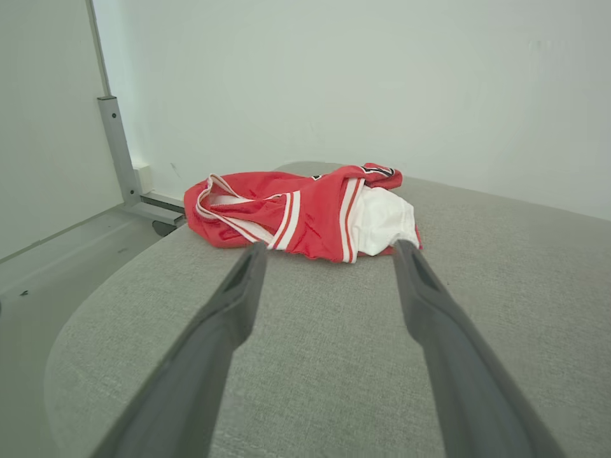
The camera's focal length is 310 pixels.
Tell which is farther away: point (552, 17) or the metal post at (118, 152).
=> The metal post at (118, 152).
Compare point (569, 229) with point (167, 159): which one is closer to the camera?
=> Point (569, 229).
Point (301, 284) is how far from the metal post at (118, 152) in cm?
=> 83.3 centimeters.
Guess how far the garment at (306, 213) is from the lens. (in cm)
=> 31.2 centimeters.
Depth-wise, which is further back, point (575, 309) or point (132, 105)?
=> Point (132, 105).
